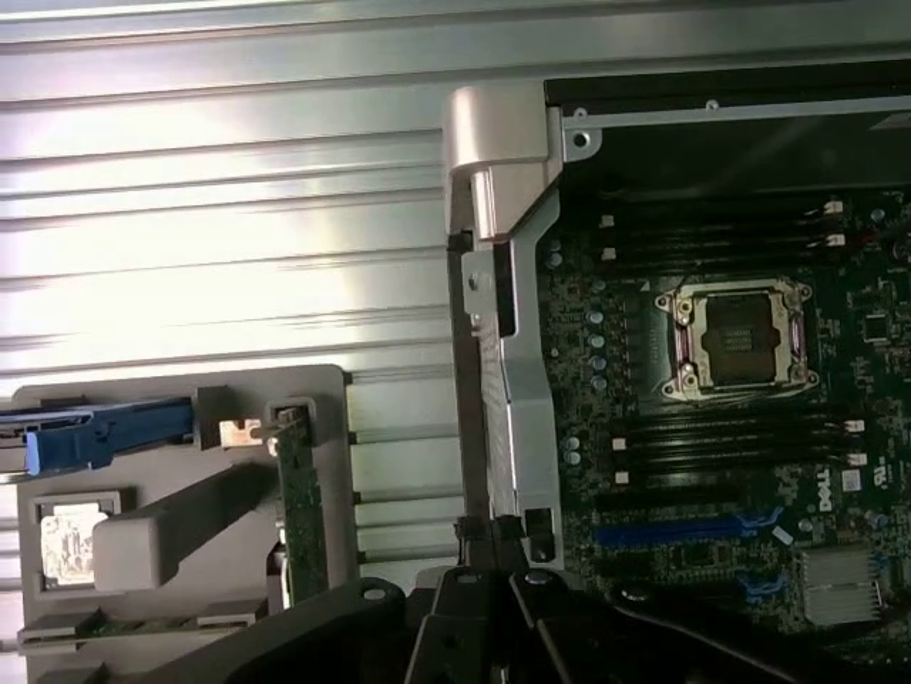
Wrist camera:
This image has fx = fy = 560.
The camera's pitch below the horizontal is 88 degrees.
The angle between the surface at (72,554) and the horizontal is 2 degrees.
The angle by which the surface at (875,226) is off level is 4 degrees.
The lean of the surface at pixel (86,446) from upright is 9 degrees.
